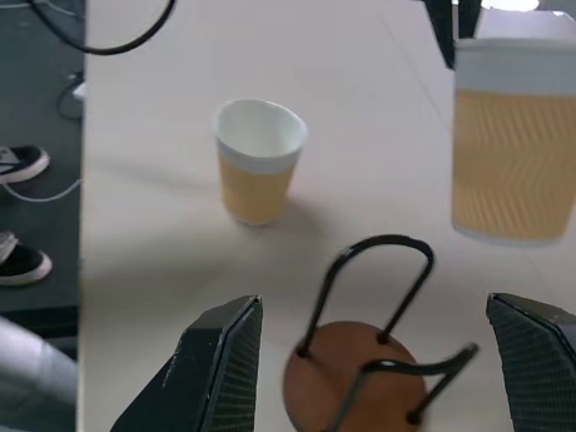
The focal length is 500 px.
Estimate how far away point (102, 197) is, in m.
0.43
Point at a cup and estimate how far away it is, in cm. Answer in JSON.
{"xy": [261, 137], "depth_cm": 41.4}
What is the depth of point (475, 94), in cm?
22.2
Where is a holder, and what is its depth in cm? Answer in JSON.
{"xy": [388, 410], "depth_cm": 35.1}
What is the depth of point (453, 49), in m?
0.22
